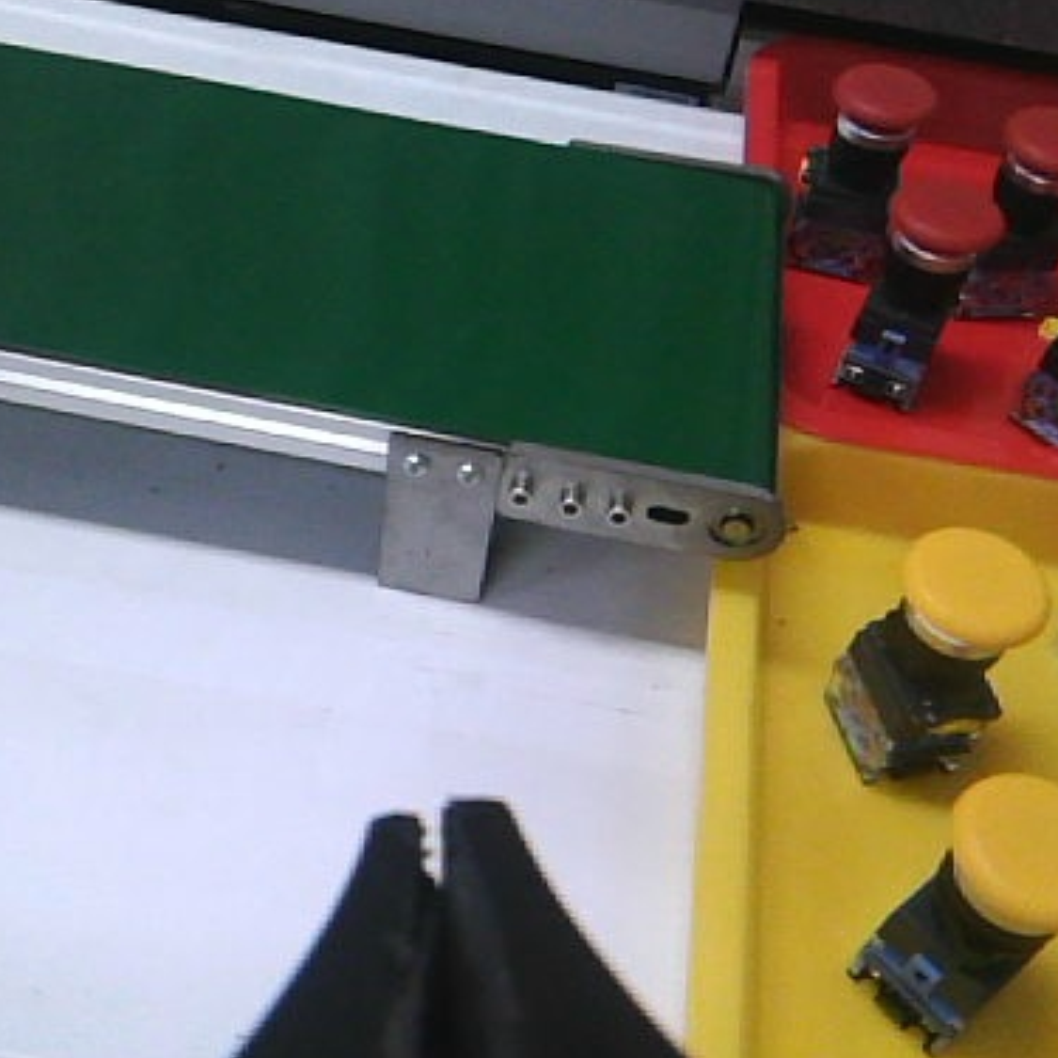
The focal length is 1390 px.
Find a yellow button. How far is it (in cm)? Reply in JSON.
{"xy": [1039, 864], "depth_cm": 30.8}
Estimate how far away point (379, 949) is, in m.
0.09
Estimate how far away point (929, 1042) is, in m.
0.35
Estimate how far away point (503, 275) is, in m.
0.44
